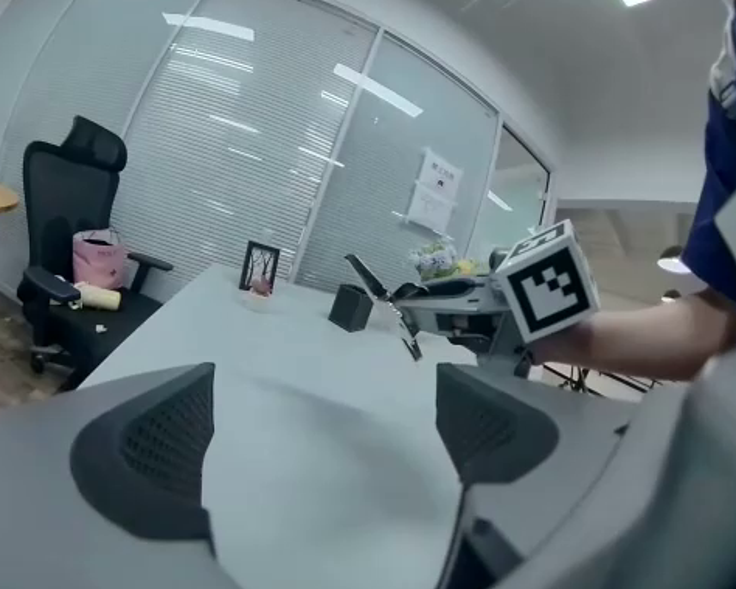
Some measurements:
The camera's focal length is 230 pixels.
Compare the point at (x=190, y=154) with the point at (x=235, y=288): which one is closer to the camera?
The point at (x=235, y=288).
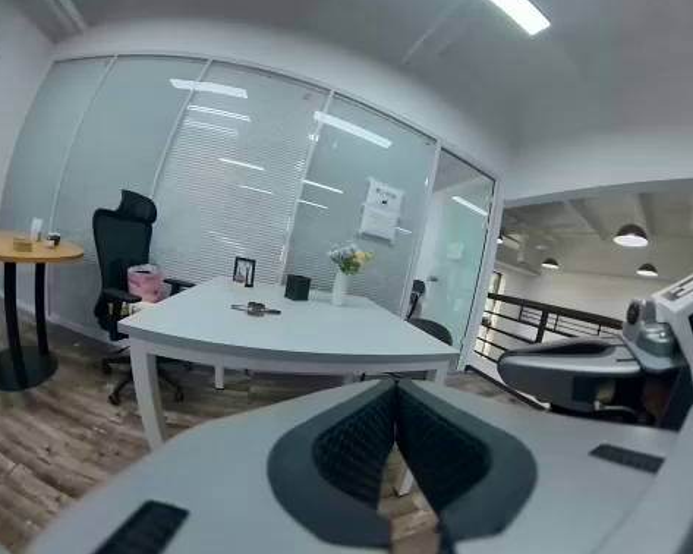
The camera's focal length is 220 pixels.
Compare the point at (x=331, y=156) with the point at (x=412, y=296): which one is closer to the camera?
The point at (x=331, y=156).
